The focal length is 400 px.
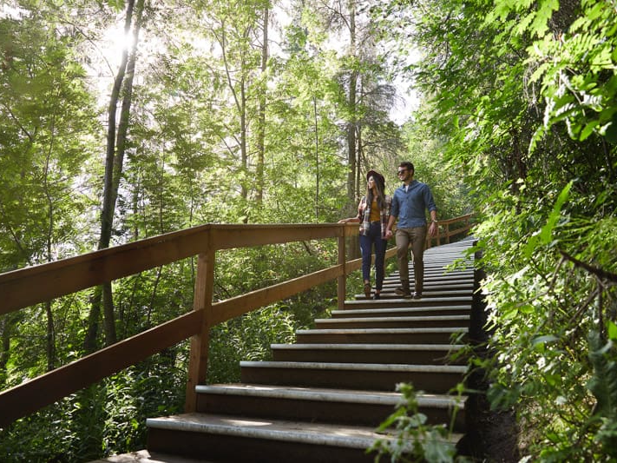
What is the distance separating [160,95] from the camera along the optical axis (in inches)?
421

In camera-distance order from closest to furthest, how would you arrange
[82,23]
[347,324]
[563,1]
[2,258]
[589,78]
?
[589,78] → [563,1] → [347,324] → [2,258] → [82,23]

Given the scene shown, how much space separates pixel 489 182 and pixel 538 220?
2.99 meters

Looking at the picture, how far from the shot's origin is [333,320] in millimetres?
4765

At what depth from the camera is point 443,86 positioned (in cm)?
573

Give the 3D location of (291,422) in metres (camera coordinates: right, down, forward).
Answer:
(-0.12, 1.27, 2.65)

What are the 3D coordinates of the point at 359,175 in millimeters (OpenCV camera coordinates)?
(2535, -2761, 19882)

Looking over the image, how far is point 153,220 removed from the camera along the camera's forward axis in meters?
9.34

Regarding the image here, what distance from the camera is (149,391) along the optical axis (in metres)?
4.23

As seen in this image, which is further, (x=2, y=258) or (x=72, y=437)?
(x=2, y=258)

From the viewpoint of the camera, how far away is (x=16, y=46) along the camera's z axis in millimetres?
8211

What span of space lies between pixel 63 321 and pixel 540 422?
8687 mm

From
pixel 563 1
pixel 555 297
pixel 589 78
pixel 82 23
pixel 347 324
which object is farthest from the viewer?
pixel 82 23

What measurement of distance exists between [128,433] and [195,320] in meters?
1.58

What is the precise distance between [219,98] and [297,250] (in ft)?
22.1

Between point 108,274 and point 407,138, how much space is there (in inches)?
975

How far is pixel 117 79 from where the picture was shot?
9106 millimetres

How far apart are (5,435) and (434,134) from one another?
7568 millimetres

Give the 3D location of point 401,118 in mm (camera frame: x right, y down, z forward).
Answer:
(4791, -5835, 20747)

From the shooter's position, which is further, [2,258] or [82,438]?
[2,258]

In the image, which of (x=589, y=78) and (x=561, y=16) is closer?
(x=589, y=78)

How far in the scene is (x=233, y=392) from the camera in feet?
9.54

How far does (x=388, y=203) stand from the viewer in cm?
596
